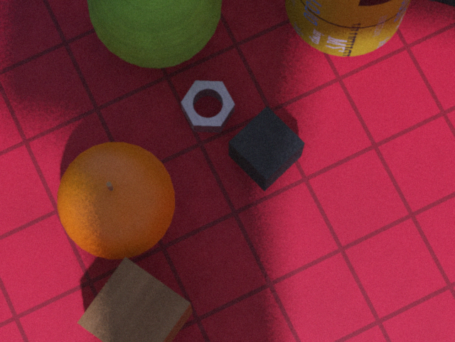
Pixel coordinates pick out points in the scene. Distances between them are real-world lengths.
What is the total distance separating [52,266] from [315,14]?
195 millimetres

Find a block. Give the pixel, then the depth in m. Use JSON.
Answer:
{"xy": [266, 148], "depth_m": 0.577}

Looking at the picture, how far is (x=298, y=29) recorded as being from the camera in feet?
2.00

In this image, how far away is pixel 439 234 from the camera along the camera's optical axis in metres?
0.60

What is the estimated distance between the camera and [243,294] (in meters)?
0.59

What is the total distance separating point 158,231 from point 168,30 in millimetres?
104

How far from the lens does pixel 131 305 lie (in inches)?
21.48

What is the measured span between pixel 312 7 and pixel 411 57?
0.08 metres

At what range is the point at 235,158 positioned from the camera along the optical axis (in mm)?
596

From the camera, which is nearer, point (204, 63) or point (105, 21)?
point (105, 21)

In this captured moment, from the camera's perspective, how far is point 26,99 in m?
0.61

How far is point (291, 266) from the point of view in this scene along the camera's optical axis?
0.59 metres

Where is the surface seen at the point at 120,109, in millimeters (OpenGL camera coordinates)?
(-60, 35, -612)

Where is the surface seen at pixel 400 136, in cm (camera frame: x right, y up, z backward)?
(9.7, 1.9, -60.9)

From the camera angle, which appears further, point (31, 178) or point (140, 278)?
point (31, 178)

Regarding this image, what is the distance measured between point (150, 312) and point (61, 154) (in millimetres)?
114

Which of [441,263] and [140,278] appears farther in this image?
[441,263]

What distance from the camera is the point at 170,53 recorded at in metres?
0.57
